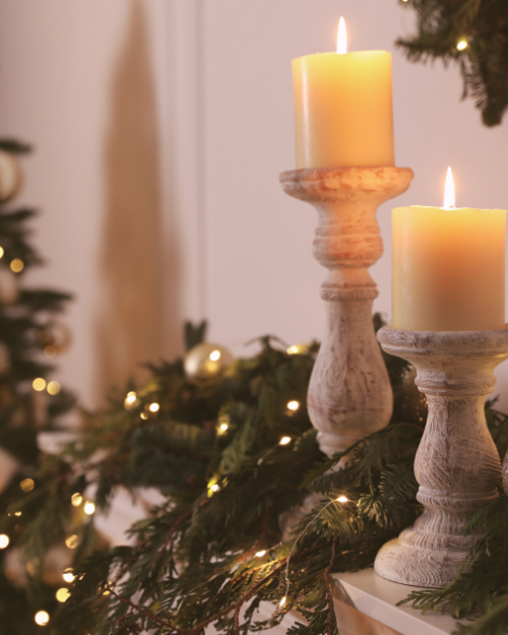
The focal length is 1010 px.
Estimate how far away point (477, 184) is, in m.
0.837
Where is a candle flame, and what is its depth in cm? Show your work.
Pixel: (449, 191)
Opposite edges: (449, 168), (449, 208)
Size in the image = 208 - 168 = 40 px
Physical size ~ 2.5 cm
Depth = focal length * physical size / size in the image = 1010 * 2.5 / 40 = 63.1 cm
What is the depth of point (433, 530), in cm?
59.9
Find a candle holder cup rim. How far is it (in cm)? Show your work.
Pixel: (342, 173)
Opposite edges: (280, 175), (411, 170)
Size in the image = sqrt((411 - 280)**2 + (175 - 170)**2) = 131 px
Physical size ~ 8.7 cm
Depth = focal length * physical size / size in the image = 1010 * 8.7 / 131 = 67.1 cm
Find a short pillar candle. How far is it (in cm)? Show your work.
Pixel: (448, 269)
Opposite edges: (448, 330), (450, 172)
Size in the image = sqrt((450 - 448)**2 + (330 - 172)**2) = 158 px
Physical size ~ 9.2 cm
Depth = focal length * physical size / size in the image = 1010 * 9.2 / 158 = 58.8 cm
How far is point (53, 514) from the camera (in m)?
0.935
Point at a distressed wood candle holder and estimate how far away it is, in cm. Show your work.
Pixel: (347, 298)
Opposite edges: (347, 168), (347, 446)
Size in the image = 446 - 168 = 278 px
Physical size ~ 19.0 cm
Depth = focal length * physical size / size in the image = 1010 * 19.0 / 278 = 69.0 cm
